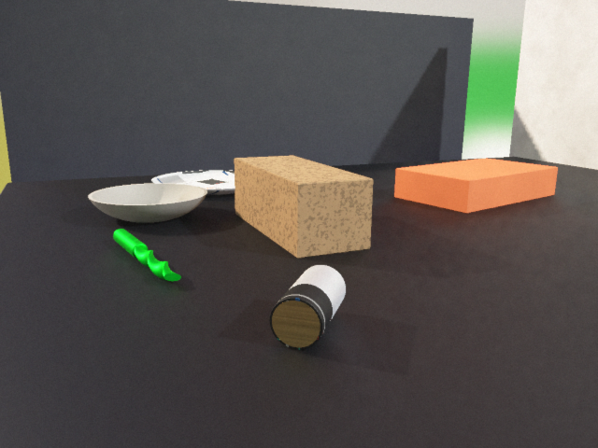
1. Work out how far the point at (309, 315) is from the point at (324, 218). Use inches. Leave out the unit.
6
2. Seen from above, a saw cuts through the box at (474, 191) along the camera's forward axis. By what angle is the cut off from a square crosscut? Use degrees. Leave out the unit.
37
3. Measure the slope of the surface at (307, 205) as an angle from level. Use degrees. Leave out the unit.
90
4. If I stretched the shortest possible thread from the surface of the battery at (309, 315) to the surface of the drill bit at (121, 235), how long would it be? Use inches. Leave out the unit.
3
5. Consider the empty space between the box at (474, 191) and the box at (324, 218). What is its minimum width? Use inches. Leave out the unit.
5
